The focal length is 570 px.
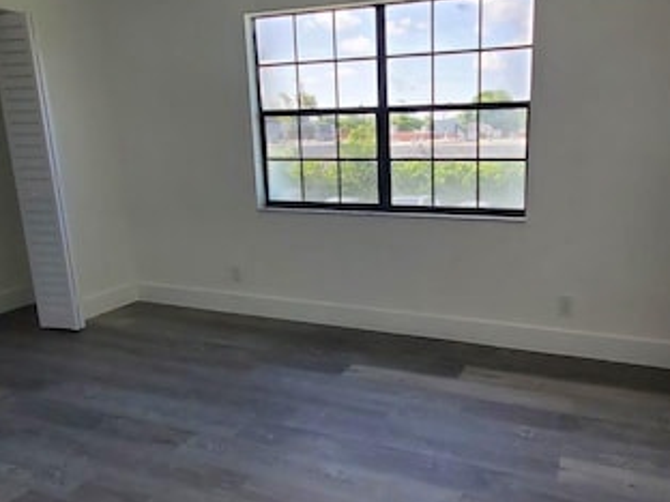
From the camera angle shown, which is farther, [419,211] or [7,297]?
[7,297]

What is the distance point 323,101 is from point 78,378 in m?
2.22

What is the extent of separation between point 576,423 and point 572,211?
3.90 ft

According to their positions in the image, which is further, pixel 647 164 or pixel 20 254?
pixel 20 254

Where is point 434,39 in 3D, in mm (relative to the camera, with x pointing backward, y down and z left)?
(-3350, -1248, -604)

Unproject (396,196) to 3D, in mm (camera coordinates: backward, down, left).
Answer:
(-3690, -355, -413)

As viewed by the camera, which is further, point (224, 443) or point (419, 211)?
point (419, 211)

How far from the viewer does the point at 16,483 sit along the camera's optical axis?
2.38 metres

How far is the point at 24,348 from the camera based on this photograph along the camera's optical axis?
12.6 feet

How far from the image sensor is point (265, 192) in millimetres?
4153

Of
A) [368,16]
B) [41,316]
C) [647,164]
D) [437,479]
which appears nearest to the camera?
[437,479]

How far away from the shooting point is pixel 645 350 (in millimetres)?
3044

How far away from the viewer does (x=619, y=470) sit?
84.8 inches

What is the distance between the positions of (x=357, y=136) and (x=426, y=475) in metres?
2.22

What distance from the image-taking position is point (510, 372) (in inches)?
122

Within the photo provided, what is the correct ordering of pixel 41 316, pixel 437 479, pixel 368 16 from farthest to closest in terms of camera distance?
pixel 41 316, pixel 368 16, pixel 437 479

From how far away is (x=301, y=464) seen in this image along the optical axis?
239cm

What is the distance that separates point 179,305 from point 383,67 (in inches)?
95.3

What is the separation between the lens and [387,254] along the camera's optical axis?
12.2 ft

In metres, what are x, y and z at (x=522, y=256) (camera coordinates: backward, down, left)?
(-3.28, 0.03, -1.12)

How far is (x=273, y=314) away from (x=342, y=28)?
2015 millimetres

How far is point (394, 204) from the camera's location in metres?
3.71

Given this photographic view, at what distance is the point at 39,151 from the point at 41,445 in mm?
1979
